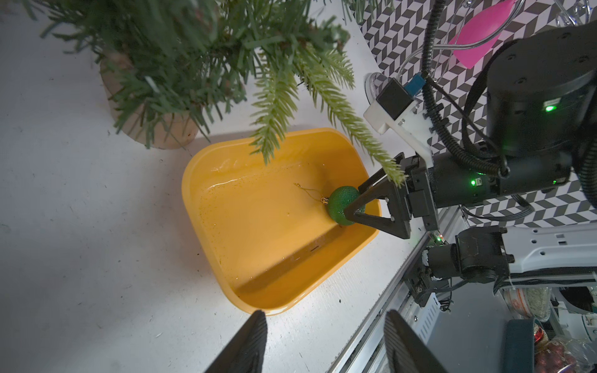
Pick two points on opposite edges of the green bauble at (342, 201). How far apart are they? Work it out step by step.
Real size ~ 5.8 cm
Edges: (338, 223), (345, 186)
Size in pixels = sqrt((345 - 338)**2 + (223 - 186)**2) = 38 px
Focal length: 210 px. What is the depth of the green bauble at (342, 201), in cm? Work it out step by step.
Distance from the camera = focal length * real size / size in pixels = 210 * 5.8 / 38 = 32.1 cm
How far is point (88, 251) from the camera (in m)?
0.179
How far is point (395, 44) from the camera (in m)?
0.606
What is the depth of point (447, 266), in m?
0.392
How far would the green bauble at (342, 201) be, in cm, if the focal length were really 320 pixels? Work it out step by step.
Distance from the camera = focal length * real size / size in pixels = 320 * 5.8 / 38 = 48.8 cm
